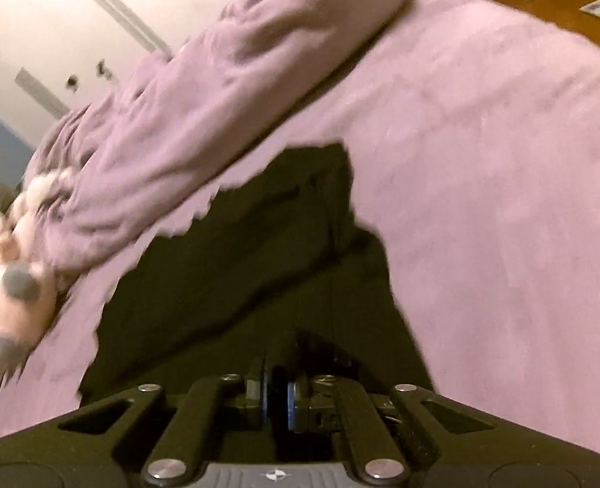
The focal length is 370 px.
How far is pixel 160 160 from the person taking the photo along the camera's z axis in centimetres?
59.8

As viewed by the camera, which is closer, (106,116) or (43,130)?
(106,116)

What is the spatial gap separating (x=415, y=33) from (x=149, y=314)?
1.772 ft

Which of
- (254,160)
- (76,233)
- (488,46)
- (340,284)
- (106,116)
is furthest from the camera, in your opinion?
(106,116)

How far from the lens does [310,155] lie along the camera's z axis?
389mm

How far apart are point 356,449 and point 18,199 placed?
1256 mm

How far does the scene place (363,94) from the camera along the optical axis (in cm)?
42.4

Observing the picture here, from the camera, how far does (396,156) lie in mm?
338

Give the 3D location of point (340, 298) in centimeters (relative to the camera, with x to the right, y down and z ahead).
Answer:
(2.9, 3.8, 25.9)

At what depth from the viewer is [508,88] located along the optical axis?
11.41 inches

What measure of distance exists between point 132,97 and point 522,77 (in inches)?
31.09

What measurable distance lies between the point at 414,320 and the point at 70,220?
0.83 metres

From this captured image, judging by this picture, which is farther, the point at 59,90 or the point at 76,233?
the point at 59,90

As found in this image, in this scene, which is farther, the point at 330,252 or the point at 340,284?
the point at 330,252

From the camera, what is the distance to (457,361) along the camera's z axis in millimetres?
187

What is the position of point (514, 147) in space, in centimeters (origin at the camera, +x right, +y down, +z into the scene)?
(17.2, -8.0, 25.1)

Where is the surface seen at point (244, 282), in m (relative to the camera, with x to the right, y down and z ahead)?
(-0.054, 0.037, 0.354)

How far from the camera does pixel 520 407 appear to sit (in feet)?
0.48

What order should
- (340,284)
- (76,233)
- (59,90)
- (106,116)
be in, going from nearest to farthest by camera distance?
1. (340,284)
2. (76,233)
3. (106,116)
4. (59,90)

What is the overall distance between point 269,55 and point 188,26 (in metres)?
1.75

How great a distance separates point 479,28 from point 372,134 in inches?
9.04

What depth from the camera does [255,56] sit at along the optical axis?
1.704ft

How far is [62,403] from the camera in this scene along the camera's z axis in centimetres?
48.4
